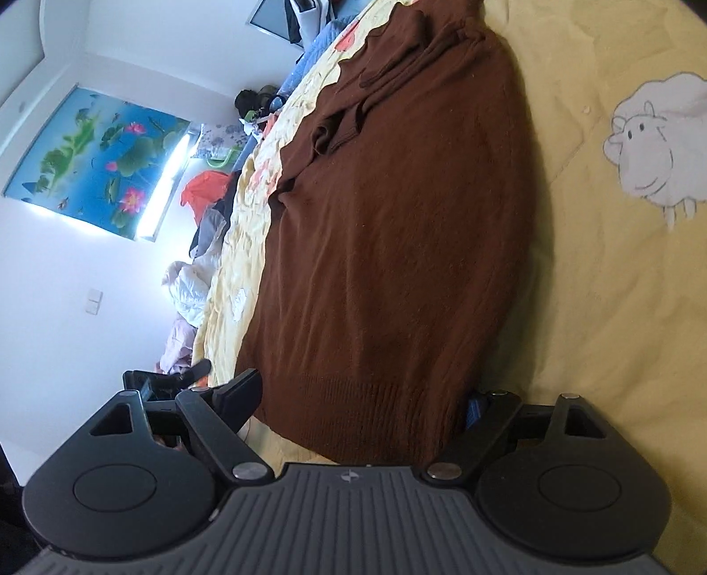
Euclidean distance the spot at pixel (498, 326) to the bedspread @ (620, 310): 5.2 centimetres
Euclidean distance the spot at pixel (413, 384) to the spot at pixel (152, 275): 243.8 centimetres
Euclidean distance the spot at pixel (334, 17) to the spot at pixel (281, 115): 126.1 centimetres
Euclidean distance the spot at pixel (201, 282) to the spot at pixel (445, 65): 88.3 centimetres
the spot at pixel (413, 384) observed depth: 13.7 centimetres
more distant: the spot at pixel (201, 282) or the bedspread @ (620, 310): The spot at pixel (201, 282)
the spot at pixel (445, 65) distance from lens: 21.5 centimetres
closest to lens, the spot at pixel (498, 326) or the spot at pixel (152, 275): The spot at pixel (498, 326)
